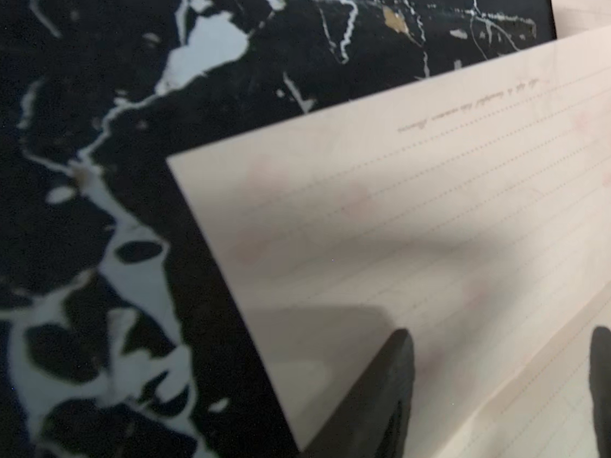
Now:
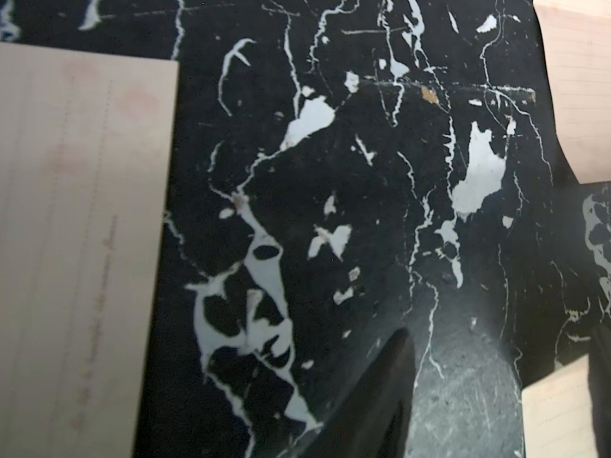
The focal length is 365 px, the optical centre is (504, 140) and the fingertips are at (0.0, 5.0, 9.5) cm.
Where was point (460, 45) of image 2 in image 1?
out of view
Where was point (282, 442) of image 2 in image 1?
out of view
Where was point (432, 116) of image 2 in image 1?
[399, 50]
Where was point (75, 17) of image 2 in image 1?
out of view
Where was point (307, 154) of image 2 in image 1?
[204, 100]
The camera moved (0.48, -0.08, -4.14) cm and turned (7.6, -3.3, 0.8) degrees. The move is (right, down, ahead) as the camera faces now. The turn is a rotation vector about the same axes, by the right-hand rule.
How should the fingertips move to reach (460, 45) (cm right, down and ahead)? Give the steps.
In image 1: out of view, so can't triangulate
Depth ≈ 17.9 cm
Right of the camera ≈ -2.1 cm
Down from the camera ≈ -4.4 cm
From the fingertips = (right, down, depth) − fingertips = (-2.1, -4.4, 17.9) − (0.0, 5.0, 9.5) = (-2.1, -9.4, 8.4) cm
If I closed now, would that point be between the fingertips? no
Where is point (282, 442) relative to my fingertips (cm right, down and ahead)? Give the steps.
In image 1: out of view, so can't triangulate
Depth ≈ 11.2 cm
Right of the camera ≈ -6.8 cm
Down from the camera ≈ 8.7 cm
From the fingertips = (right, down, depth) − fingertips = (-6.8, 8.7, 11.2) − (0.0, 5.0, 9.5) = (-6.8, 3.7, 1.7) cm
If I closed now, would that point be between the fingertips? no
